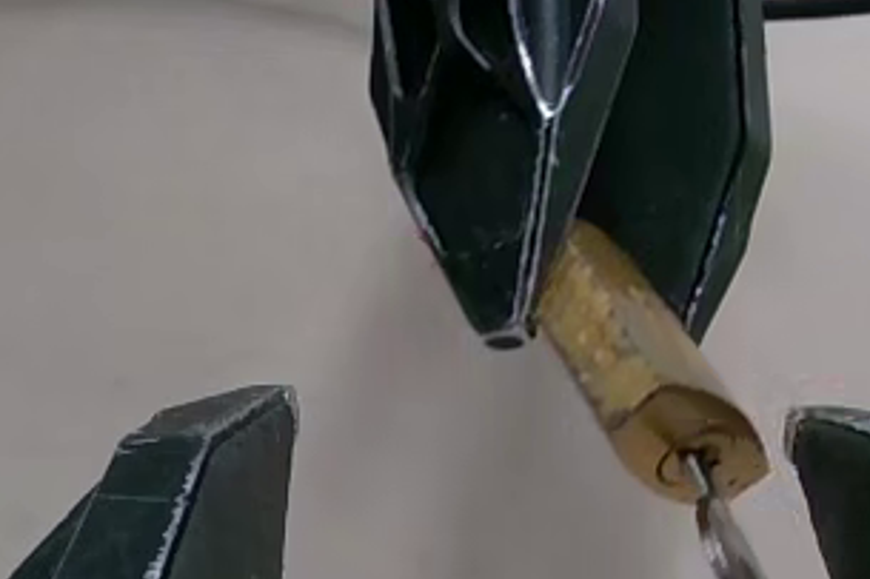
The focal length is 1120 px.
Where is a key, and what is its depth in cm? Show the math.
Pixel: (646, 380)
Edges: (629, 467), (729, 395)
Size in the image = sqrt((729 - 629)^2 + (467 - 395)^2) = 123 px
Actual size ≈ 1.2 cm
Distance = focal length * actual size / size in the image = 1120 * 1.2 / 123 = 10.9 cm
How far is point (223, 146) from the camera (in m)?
0.23
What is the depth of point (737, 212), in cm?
13.0
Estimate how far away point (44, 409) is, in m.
0.20
